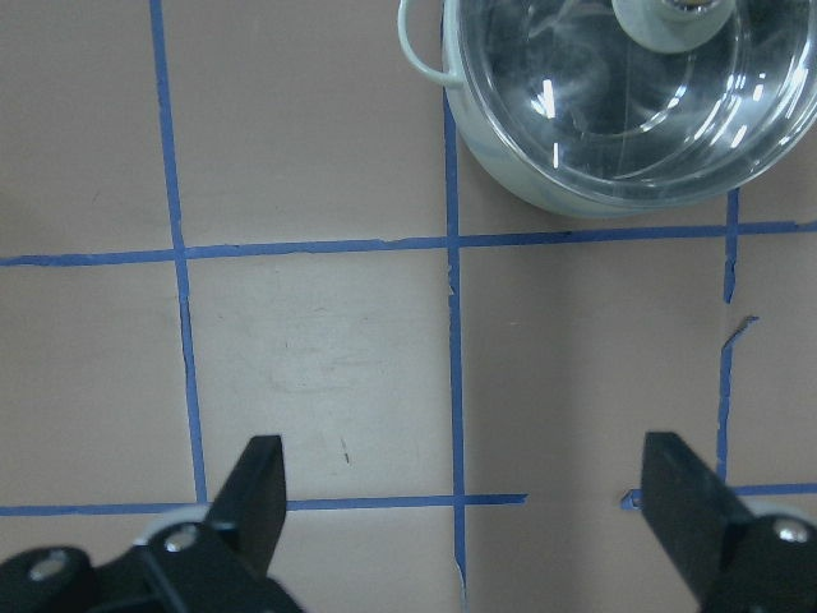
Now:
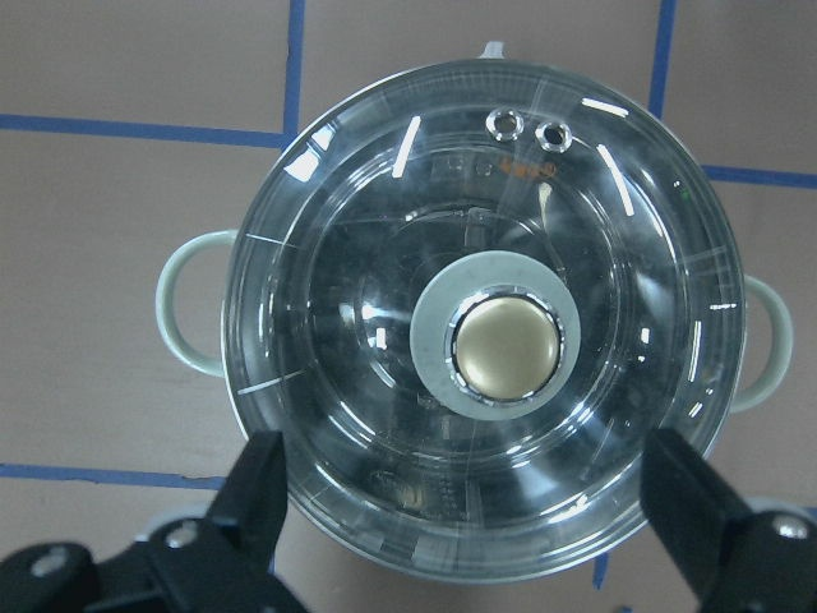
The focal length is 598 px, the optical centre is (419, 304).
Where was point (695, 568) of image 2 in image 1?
on the gripper
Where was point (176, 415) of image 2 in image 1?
[369, 189]
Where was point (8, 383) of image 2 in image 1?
[232, 178]
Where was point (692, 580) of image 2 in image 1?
on the gripper
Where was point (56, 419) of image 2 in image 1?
[273, 203]
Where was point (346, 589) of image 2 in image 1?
[518, 323]
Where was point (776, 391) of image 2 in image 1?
out of view
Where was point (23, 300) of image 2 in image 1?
[238, 106]
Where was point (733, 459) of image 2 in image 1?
out of view
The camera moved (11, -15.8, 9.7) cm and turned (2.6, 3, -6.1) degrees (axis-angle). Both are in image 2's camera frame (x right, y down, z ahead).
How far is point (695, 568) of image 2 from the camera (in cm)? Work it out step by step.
In image 1: it moves with the camera, so can't triangulate
Depth ≈ 11.6 cm
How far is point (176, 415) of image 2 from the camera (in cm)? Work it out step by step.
In image 1: (369, 189)
Lens distortion: small
Corrected for the turn = (369, 189) rotated by (-2.6, -3, 6.1) degrees = (349, 210)
Shift in y = 210 − 415 = -205 px
Pixels from centre = 210 − 304 = -94 px
Depth = (focal length × move down − pixels from centre × move ahead) ÷ shift = (598 × (-15.8) − (-94) × 9.7) ÷ (-205) = (-9448.4 − (-911.8)) ÷ (-205) = -8536.6 ÷ (-205) = 41.6 cm
